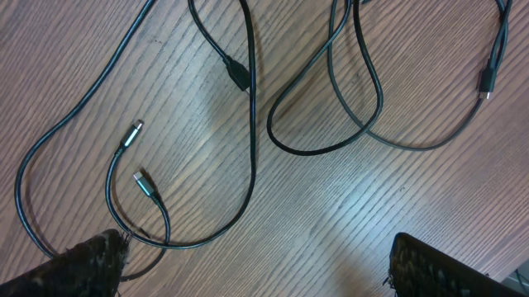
- Along the gripper's forward direction, how far do the fingertips have left to the small connector seen at (x=133, y=131)?
- Approximately 18.2 cm
- Where's the small connector seen at (x=133, y=131) relative to the claw, left or right?
- Left
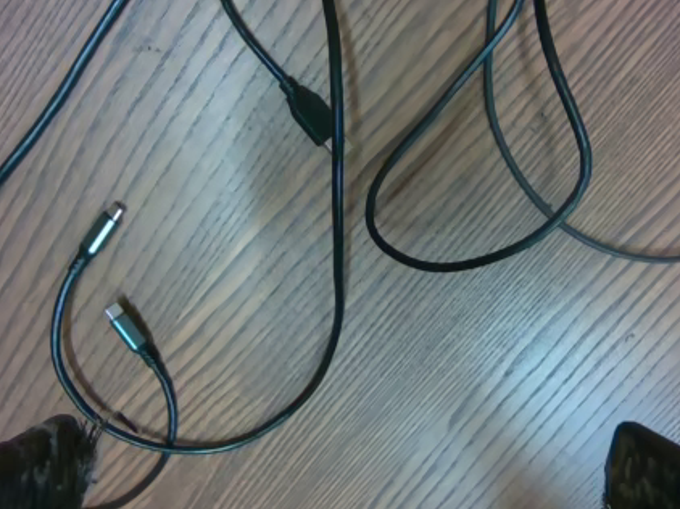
- Along the gripper's forward direction, how far do the fingertips have left to the small connector seen at (x=105, y=224)?
- Approximately 18.3 cm
- Where's the small connector seen at (x=105, y=224) relative to the claw, left or right?
- Left
